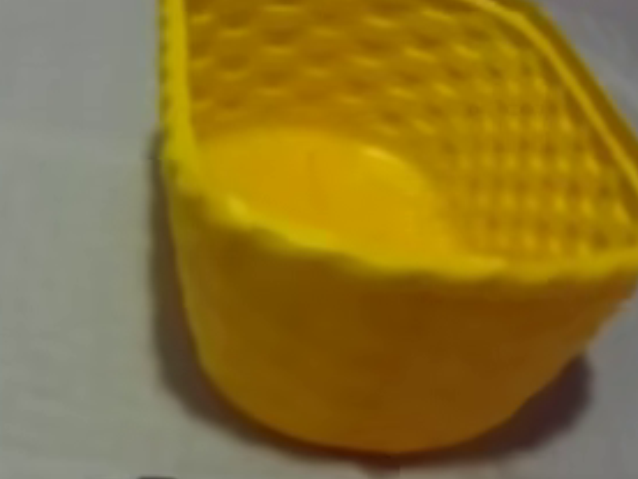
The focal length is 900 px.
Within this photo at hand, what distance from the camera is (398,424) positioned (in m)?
0.293

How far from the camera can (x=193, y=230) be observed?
257 mm

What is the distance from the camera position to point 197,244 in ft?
0.847

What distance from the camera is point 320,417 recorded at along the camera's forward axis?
0.954ft

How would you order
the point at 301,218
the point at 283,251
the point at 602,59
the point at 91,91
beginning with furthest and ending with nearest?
the point at 602,59 → the point at 91,91 → the point at 301,218 → the point at 283,251

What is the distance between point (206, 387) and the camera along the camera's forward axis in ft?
1.053

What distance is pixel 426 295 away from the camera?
0.243 m

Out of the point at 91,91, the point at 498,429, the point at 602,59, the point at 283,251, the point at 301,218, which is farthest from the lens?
the point at 602,59

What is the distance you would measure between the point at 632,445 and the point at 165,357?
0.193 metres

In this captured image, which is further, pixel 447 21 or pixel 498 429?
pixel 447 21

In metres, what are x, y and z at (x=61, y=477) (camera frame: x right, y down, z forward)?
(-0.083, 0.078, 0.278)

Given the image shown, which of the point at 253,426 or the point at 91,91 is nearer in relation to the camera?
the point at 253,426

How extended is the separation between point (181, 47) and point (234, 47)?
4.48 inches

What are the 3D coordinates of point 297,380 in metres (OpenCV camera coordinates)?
(-0.007, 0.044, 0.277)

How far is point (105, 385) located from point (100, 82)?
0.647 feet

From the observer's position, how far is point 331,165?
44.1cm

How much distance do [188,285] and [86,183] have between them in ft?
0.420

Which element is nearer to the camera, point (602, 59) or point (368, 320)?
point (368, 320)

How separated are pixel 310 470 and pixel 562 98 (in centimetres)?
18.9

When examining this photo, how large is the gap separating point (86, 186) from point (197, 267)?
0.466ft

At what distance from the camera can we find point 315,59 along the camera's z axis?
42.9cm

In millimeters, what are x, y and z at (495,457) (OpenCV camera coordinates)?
(68, 80, 328)

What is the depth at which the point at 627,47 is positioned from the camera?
0.630 meters
